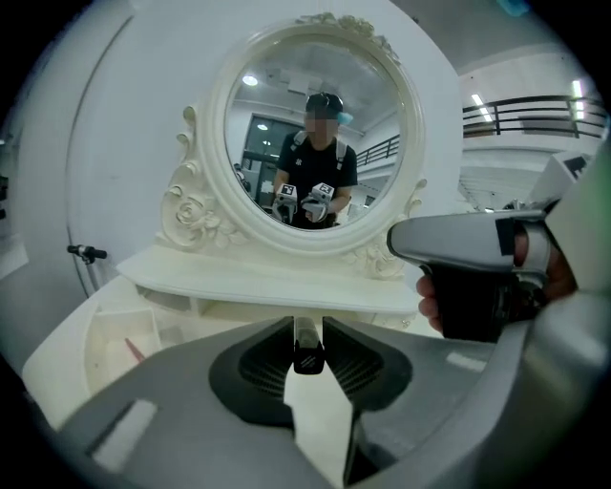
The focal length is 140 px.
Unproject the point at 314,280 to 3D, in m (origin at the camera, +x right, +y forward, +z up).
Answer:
(0.017, 0.322, -0.078)

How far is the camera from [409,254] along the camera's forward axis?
80mm

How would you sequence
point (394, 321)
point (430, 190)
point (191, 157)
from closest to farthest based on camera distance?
point (191, 157)
point (394, 321)
point (430, 190)

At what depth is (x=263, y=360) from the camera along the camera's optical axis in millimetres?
61

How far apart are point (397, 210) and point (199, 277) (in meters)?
0.46

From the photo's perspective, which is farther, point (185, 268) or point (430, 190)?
point (430, 190)

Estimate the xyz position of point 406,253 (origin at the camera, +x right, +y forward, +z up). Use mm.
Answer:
(63, 82, -5)

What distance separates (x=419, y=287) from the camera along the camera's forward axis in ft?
0.30

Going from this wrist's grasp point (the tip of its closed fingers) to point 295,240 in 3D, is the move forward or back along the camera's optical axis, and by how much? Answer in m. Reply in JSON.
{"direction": "forward", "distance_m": 0.193}

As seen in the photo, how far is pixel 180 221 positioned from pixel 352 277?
42.9 cm

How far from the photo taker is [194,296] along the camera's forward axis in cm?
18.6

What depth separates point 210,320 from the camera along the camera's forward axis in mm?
233

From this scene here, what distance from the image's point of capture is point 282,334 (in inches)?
3.20

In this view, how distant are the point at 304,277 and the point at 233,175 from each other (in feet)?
0.88

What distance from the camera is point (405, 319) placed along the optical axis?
0.981 ft

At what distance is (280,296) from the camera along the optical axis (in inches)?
9.33

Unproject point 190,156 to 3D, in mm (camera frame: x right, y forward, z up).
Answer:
(-234, 215, 181)

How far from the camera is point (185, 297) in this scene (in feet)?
0.79

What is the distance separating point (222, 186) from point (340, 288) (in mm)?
323

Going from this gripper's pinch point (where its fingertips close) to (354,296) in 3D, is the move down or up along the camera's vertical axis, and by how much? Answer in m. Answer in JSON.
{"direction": "down", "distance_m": 0.054}

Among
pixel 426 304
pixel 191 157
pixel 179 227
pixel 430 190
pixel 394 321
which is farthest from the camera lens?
pixel 430 190

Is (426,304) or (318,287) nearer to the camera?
(426,304)

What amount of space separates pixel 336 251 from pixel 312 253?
0.06 m

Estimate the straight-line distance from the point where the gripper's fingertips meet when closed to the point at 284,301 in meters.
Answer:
0.14

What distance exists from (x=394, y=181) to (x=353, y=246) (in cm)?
20.6

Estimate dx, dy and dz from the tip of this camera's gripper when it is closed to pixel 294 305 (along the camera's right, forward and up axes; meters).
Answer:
(-0.029, 0.127, -0.048)
